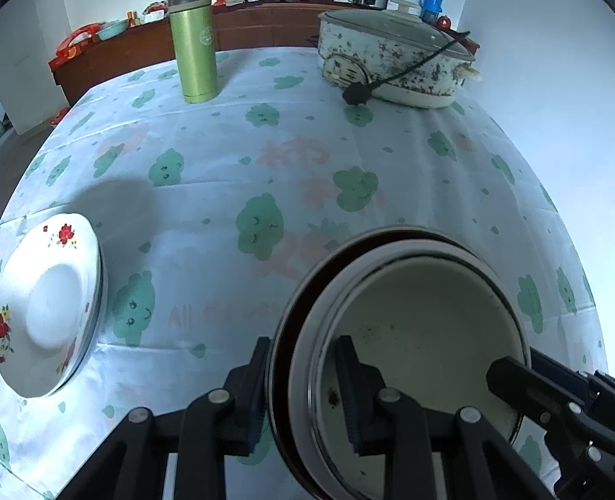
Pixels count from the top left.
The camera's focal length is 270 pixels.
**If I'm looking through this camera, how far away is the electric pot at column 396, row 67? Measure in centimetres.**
Depth: 32.1 centimetres.

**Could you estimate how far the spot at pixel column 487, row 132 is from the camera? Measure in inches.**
Roughly 15.7 inches.

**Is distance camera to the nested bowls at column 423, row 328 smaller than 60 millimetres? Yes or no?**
no

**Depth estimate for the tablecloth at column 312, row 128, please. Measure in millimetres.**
Estimated at 326 millimetres.

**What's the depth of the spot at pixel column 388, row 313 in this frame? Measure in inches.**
It's 5.0 inches away.

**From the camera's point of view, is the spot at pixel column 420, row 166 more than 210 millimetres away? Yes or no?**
yes

